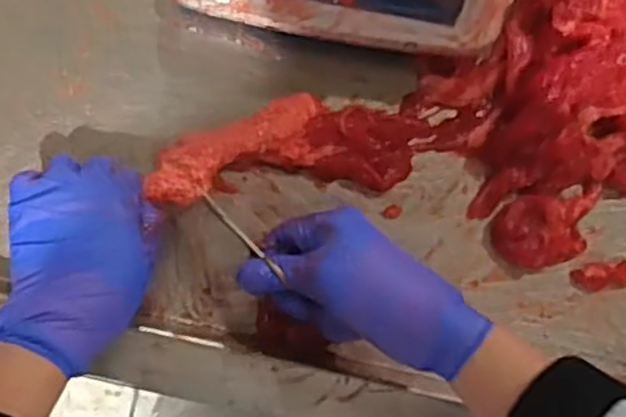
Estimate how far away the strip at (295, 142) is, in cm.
54.1
